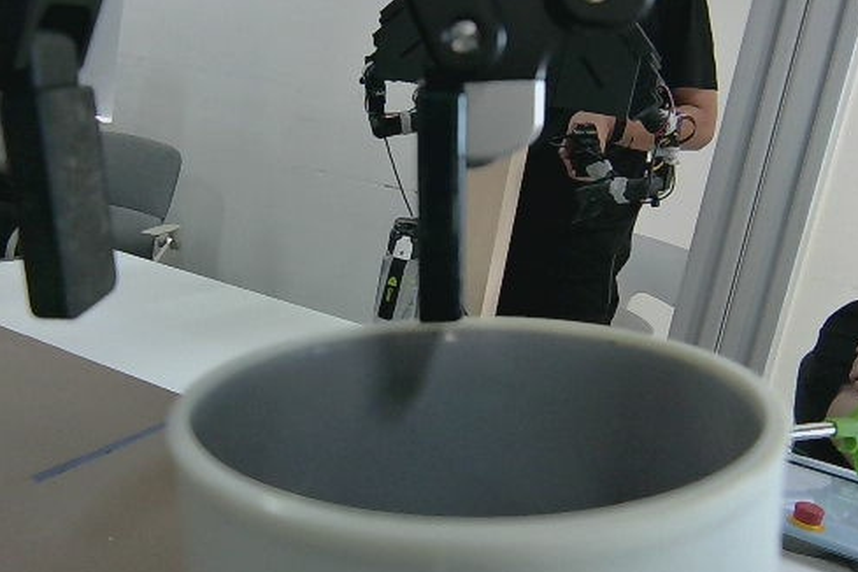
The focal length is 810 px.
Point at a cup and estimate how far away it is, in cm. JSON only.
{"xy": [472, 507], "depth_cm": 15.9}
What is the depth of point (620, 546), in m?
0.09
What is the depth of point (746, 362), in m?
0.50
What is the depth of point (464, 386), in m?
0.15
